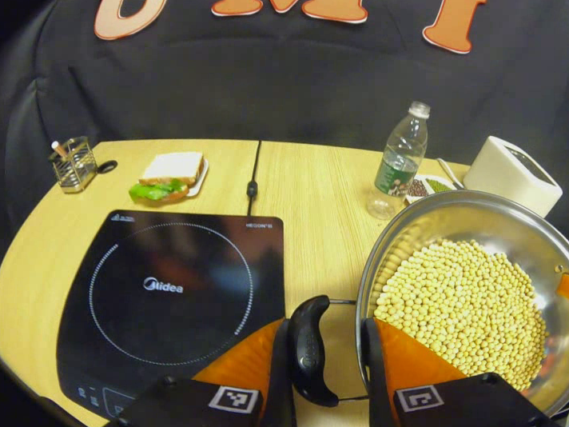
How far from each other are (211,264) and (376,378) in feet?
0.783

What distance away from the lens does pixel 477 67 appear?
1.227ft

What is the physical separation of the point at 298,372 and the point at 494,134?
77.2 cm

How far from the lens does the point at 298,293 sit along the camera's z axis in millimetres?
309

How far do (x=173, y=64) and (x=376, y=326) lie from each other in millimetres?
695

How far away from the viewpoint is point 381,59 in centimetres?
44.1

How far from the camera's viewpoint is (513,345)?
5.21 inches

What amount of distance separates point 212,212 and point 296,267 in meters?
0.181

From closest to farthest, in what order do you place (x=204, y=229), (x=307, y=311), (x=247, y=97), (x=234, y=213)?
1. (x=307, y=311)
2. (x=204, y=229)
3. (x=234, y=213)
4. (x=247, y=97)

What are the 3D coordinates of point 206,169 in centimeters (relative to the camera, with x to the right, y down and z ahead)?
(-16.3, -10.0, 50.7)

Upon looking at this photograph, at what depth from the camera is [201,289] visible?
25.4 centimetres

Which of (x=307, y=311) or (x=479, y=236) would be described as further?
(x=479, y=236)

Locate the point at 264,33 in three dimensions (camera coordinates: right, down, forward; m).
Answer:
(-0.064, -0.453, 0.440)

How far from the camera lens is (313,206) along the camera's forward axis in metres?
0.447

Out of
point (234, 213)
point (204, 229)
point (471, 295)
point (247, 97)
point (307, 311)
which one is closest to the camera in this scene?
point (307, 311)

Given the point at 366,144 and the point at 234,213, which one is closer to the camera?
the point at 234,213

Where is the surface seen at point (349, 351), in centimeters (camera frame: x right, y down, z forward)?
(6.5, 17.1, 23.4)

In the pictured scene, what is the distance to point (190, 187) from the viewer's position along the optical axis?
1.485 feet

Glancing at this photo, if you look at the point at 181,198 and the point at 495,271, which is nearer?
the point at 495,271

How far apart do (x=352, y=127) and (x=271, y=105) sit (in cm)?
21.4

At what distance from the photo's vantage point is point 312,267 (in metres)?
0.343

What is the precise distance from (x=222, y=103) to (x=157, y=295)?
53.4 centimetres

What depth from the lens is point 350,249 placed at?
0.371 meters
